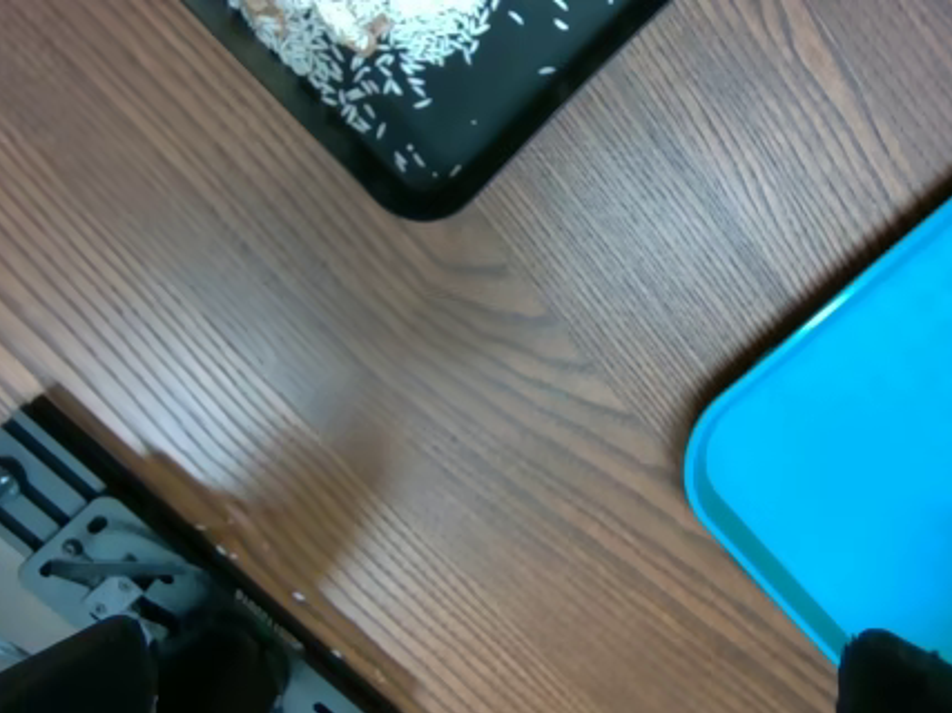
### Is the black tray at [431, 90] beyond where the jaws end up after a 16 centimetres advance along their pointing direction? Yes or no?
yes

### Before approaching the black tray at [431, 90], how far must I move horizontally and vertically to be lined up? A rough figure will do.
3 centimetres left; 6 centimetres up

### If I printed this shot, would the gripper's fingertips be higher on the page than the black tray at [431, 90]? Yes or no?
no

